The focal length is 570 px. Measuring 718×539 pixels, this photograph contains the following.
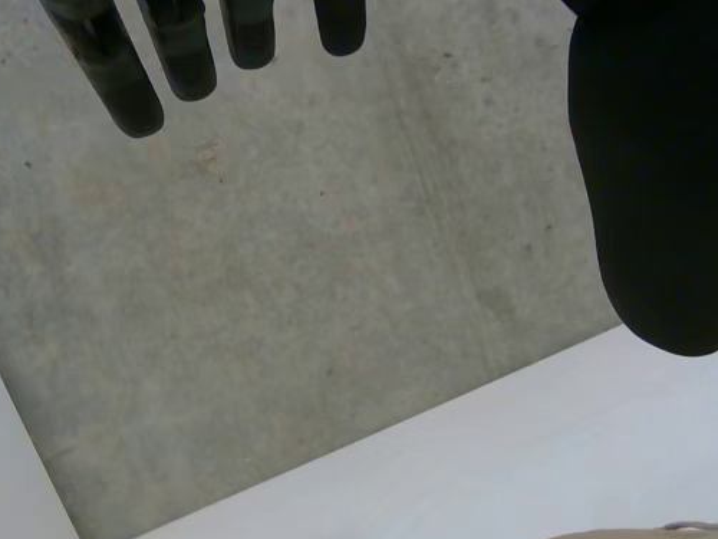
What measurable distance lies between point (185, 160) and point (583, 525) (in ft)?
1.867

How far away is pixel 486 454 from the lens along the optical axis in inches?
24.78

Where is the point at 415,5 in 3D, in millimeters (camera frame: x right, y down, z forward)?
(71, -332, 696)

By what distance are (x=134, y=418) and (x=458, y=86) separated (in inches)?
22.97

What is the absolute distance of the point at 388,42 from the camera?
69.6 centimetres

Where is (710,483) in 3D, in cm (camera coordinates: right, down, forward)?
(31.7, 19.3, 51.0)

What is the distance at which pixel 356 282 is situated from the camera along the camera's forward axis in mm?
724

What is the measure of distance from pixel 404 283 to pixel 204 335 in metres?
0.260

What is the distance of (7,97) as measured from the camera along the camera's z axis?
630 mm

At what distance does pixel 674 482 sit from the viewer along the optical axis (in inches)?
20.57

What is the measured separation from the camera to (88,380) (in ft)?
2.238

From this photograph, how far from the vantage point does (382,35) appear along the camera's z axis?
0.694 m

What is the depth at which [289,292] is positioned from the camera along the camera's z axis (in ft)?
2.331

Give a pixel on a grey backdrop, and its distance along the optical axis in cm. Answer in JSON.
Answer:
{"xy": [328, 280], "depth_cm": 71.7}

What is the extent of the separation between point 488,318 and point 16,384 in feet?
1.950
